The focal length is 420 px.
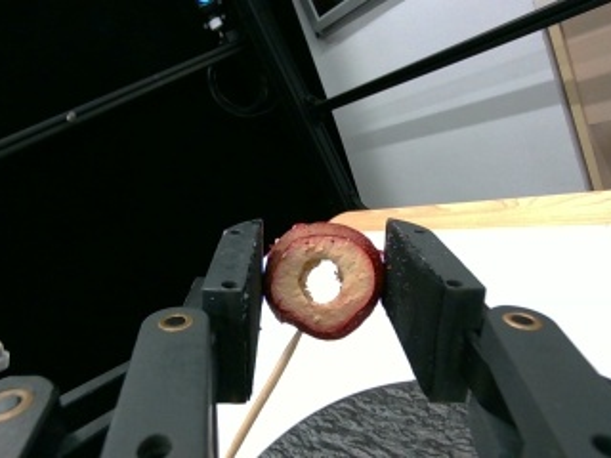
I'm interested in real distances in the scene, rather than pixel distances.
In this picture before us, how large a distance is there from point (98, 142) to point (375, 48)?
3.535ft

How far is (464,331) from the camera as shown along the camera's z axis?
0.073 metres

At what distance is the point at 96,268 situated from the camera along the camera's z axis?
122.9cm

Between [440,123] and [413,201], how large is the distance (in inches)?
15.58

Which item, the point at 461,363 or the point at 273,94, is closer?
the point at 461,363

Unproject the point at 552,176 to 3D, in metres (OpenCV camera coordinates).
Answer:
(0.870, -0.185, 1.489)

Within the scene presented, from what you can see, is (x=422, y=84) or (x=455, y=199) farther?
(x=455, y=199)

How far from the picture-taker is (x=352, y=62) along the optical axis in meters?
1.727

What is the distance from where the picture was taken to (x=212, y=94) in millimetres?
1483

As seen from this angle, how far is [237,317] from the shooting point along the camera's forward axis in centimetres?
7.2

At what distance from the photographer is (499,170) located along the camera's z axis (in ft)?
5.253

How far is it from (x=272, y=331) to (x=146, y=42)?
1.260m

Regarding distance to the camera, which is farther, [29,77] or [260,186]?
[260,186]

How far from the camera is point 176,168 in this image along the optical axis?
4.590ft

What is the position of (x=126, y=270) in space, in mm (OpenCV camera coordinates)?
(-564, 130, 1283)

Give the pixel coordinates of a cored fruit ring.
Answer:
[325,279]

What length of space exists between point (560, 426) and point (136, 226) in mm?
1385

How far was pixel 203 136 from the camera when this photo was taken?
146.4 centimetres
